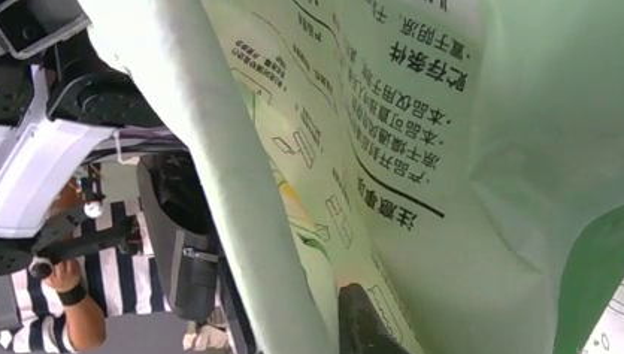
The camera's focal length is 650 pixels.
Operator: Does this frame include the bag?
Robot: yes
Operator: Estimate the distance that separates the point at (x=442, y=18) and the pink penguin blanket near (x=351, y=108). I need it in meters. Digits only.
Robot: pink penguin blanket not found
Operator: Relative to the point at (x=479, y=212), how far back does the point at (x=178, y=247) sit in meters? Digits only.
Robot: 0.73
